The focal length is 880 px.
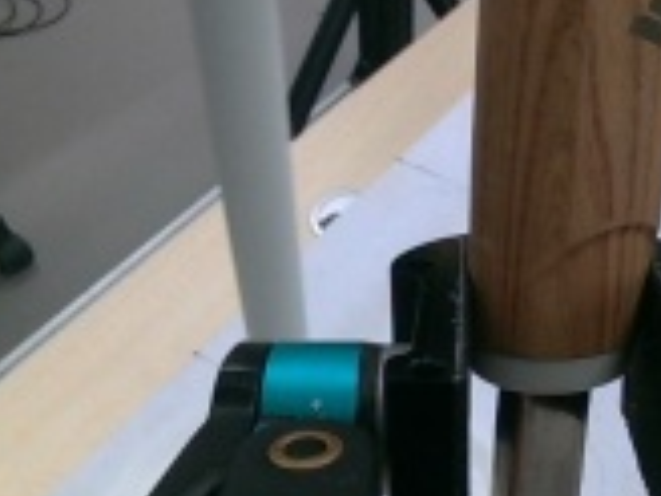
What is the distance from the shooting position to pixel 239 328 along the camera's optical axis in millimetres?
510

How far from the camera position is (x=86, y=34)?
1.923m

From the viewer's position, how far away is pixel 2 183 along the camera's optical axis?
1612mm

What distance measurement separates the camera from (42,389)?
506 mm

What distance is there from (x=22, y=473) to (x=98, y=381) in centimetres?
6.2

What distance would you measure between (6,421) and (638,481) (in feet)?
1.094

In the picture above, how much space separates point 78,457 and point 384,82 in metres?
0.367

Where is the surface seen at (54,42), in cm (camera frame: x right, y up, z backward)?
(-54.9, 41.8, -190.2)

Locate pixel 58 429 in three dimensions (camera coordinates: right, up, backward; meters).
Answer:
(-0.139, -0.096, -0.484)

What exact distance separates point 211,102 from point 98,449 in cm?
29.2

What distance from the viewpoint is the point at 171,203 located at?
5.106 ft

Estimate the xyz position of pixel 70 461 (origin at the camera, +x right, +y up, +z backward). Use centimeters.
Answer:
(-12.9, -10.9, -46.6)

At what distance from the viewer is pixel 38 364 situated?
0.520m

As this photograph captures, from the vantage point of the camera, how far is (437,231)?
556 mm

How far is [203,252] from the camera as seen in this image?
0.577 metres

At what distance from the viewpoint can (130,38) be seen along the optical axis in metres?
1.911
